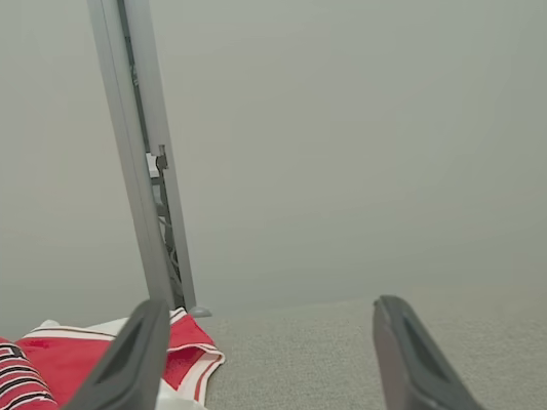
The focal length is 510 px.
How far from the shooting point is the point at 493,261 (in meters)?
0.778

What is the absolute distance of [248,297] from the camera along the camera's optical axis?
0.778 m

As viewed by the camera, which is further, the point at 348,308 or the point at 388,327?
the point at 348,308

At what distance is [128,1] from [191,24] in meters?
0.083

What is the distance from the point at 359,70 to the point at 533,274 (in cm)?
41.1

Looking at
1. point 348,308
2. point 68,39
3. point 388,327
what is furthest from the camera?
point 68,39

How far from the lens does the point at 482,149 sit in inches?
29.16

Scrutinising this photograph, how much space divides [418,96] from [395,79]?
40mm

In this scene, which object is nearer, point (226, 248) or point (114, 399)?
point (114, 399)

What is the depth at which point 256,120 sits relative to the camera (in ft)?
2.379

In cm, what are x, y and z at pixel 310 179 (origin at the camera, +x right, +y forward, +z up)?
(5.3, 74.3, 3.6)

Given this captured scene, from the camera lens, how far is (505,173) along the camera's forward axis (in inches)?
29.47

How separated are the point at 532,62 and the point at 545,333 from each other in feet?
1.460

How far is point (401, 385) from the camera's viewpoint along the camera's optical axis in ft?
0.280

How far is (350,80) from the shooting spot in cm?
71.7

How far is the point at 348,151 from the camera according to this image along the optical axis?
737 mm

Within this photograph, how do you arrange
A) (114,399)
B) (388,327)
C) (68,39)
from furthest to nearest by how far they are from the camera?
(68,39), (388,327), (114,399)

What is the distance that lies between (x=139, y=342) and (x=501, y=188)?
29.73 inches

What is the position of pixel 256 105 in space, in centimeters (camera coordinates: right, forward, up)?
(-2.4, 72.1, 13.7)

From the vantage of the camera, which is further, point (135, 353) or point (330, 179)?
point (330, 179)

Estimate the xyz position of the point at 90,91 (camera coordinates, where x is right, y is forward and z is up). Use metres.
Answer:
(-0.247, 0.705, 0.152)

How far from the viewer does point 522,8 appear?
0.702 metres

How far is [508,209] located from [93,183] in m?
0.606
